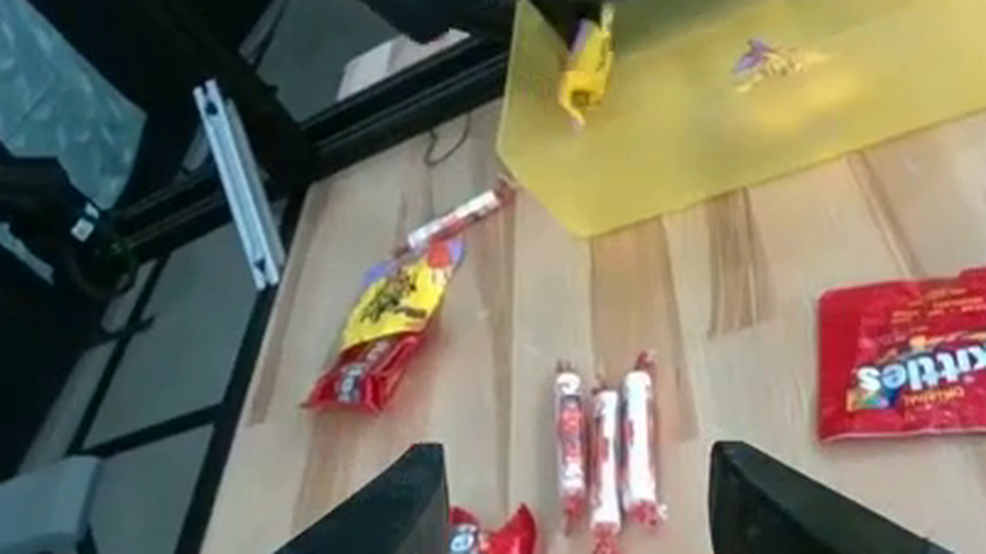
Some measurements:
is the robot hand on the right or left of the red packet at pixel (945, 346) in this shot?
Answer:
Left.
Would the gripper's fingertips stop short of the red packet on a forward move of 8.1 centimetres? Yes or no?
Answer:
Yes.
